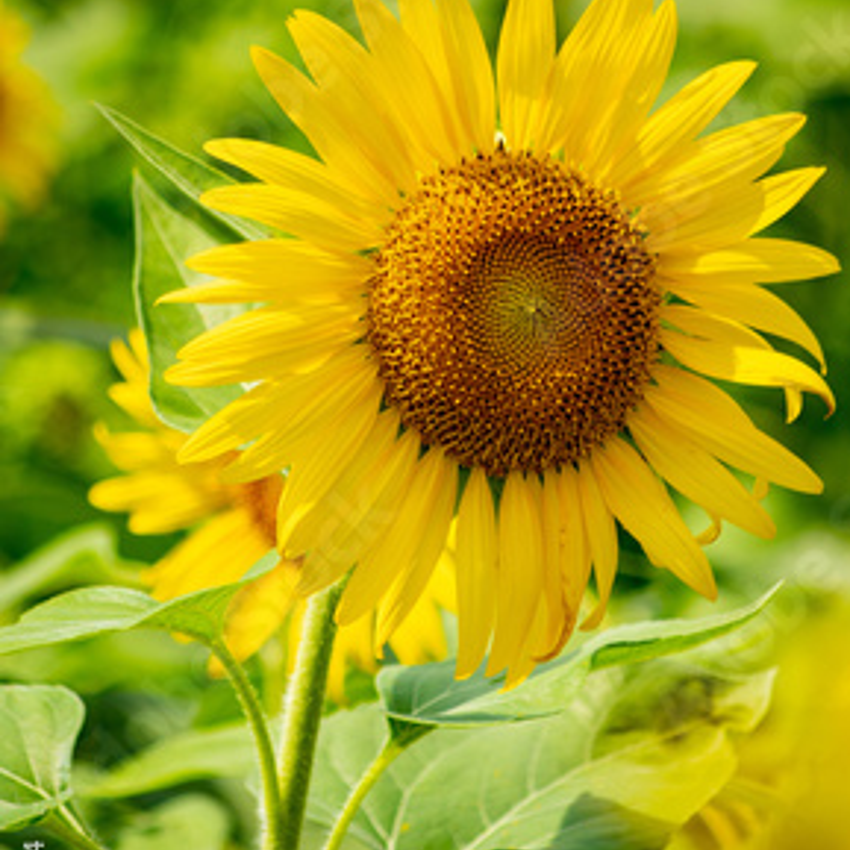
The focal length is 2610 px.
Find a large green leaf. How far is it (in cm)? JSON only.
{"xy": [539, 798], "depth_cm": 69.9}
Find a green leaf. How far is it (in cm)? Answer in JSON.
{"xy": [545, 680], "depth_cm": 63.4}
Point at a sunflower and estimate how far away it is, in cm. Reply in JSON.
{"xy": [504, 307], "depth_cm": 66.6}
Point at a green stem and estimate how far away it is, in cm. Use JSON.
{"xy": [292, 792], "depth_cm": 64.7}
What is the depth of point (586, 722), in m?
0.711
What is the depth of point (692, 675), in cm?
70.4
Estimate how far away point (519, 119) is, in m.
0.655
